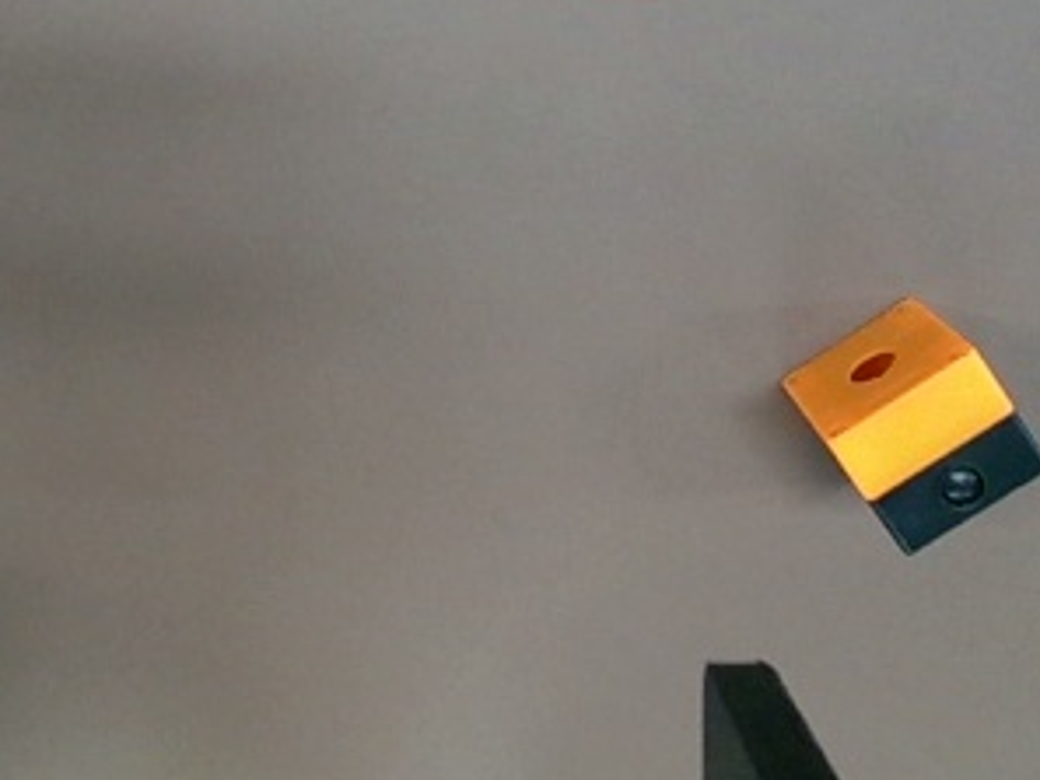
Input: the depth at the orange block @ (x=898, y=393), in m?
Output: Roughly 0.561m from the viewpoint.
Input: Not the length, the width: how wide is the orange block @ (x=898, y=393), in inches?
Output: Around 2.8in across.
